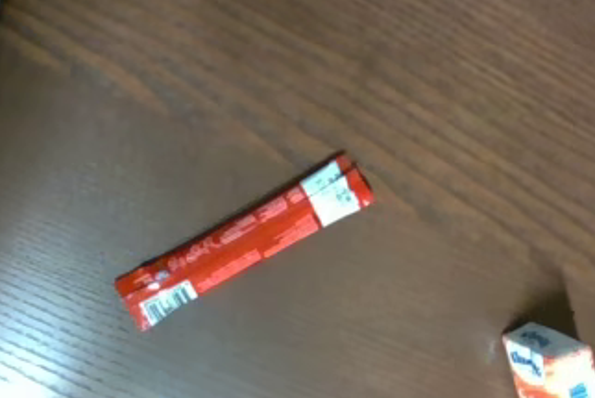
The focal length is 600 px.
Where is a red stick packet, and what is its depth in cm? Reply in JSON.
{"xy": [331, 193], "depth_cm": 35.3}
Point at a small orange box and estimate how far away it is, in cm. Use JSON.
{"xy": [557, 382], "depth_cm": 34.1}
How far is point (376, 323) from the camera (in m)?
0.379
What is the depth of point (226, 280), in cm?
35.4
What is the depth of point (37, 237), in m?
0.347
